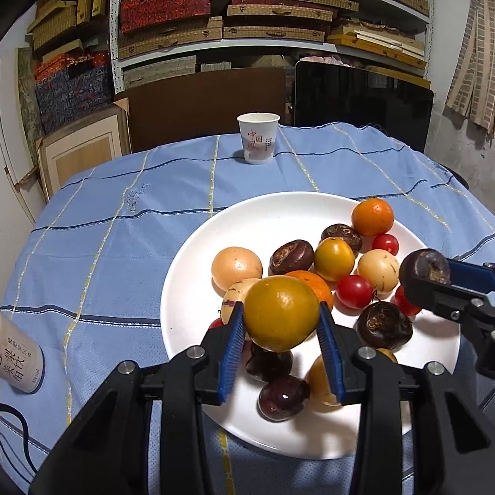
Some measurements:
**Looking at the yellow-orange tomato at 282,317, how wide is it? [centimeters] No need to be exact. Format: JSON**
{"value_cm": 3}

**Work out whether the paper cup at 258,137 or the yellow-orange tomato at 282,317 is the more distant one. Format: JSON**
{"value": "paper cup"}

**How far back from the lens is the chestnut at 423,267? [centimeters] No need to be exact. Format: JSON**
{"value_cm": 13}

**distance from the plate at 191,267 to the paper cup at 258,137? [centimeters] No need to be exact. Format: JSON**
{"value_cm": 27}

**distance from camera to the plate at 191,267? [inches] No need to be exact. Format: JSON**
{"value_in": 8}

